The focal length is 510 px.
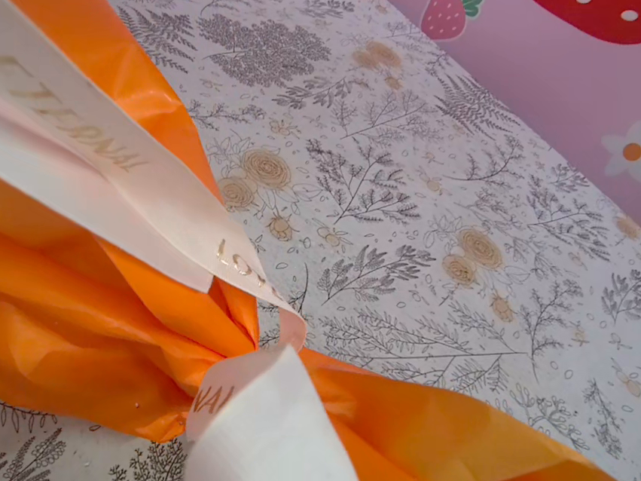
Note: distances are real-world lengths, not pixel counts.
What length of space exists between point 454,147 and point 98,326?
0.419 m

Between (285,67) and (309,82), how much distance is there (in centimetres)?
2.7

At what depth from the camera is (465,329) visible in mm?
354

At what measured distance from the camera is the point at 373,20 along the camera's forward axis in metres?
0.640

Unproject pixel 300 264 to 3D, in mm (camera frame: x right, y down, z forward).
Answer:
(-16, 15, 327)

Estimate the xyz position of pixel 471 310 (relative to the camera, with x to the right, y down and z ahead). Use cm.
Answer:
(10.3, 4.7, 37.1)

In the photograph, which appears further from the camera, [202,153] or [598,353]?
[598,353]

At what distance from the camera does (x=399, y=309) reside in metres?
0.340

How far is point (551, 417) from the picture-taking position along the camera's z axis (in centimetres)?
33.8

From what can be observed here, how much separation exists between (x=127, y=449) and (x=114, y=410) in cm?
3.7

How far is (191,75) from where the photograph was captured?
0.409 m

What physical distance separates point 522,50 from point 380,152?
327mm

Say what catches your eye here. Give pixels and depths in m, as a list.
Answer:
- floral-printed table (457, 140): 0.528 m

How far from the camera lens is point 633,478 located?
33.7 cm

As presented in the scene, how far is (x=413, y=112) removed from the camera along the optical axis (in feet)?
1.729

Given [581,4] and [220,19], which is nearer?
[220,19]

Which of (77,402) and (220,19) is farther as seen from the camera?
(220,19)

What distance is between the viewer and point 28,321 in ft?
0.559
